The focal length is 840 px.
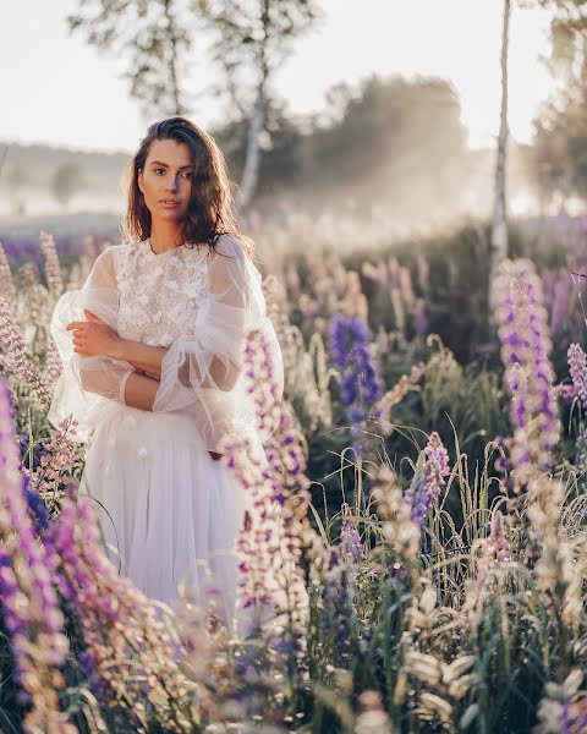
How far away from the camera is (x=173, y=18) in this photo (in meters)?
15.6

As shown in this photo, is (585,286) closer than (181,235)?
No

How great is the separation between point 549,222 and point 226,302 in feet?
25.5

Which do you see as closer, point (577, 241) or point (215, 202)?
point (215, 202)

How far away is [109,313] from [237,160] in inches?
994

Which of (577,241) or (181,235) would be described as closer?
(181,235)

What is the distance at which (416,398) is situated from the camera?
5.52m

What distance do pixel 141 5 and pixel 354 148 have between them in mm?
31479

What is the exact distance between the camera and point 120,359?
9.07 ft

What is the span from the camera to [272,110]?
28.3 metres

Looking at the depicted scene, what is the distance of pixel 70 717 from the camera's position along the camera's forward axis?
227 centimetres

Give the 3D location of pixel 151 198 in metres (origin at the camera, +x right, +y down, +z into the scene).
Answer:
(-0.50, -0.59, 2.95)

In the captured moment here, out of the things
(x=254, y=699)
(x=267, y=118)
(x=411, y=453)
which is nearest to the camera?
(x=254, y=699)

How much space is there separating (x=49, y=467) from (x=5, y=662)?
2.02 feet

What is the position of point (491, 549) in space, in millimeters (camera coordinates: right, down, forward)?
(497, 460, 2117)

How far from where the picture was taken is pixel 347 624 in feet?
6.82

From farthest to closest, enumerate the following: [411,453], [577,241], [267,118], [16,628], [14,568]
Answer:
1. [267,118]
2. [577,241]
3. [411,453]
4. [14,568]
5. [16,628]

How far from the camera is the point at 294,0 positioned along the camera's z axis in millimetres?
16469

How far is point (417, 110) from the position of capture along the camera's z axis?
48.1m

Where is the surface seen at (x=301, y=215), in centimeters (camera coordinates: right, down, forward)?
(12, -221, 1230)

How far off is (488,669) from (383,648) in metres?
0.35

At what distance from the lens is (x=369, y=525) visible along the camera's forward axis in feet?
9.85

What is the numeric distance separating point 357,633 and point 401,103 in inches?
1853
